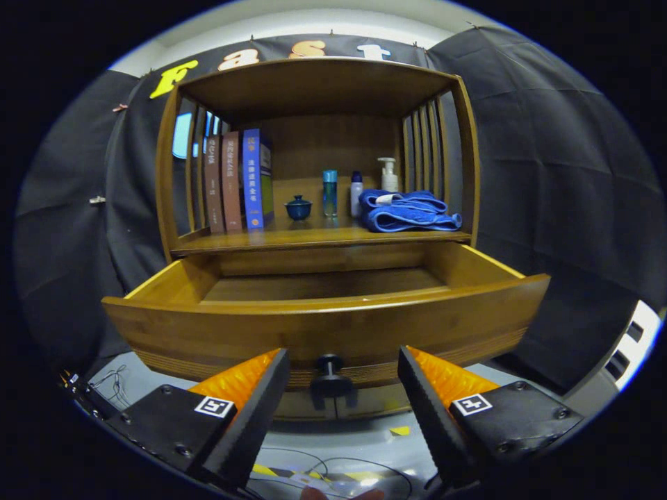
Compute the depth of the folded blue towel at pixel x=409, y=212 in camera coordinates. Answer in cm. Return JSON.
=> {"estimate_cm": 38.4}
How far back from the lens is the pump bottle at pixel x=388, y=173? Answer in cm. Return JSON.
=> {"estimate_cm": 56.8}
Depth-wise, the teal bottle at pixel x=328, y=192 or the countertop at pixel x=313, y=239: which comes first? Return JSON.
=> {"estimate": "countertop"}
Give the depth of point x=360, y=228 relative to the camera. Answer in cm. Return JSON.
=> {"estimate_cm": 45.2}
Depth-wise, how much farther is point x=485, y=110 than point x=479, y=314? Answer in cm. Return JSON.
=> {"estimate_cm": 46.5}
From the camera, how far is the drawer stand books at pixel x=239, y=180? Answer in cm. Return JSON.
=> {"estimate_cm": 47.0}
